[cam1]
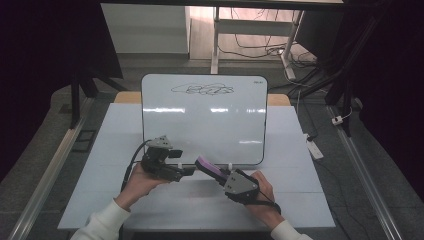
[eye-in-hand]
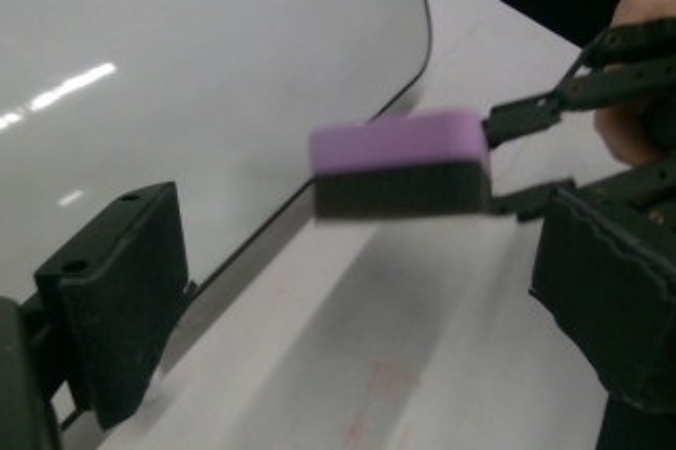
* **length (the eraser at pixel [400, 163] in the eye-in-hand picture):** 5.2 cm.
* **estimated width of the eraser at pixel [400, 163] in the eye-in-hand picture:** 2.9 cm.
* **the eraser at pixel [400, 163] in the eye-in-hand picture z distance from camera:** 13.5 cm.
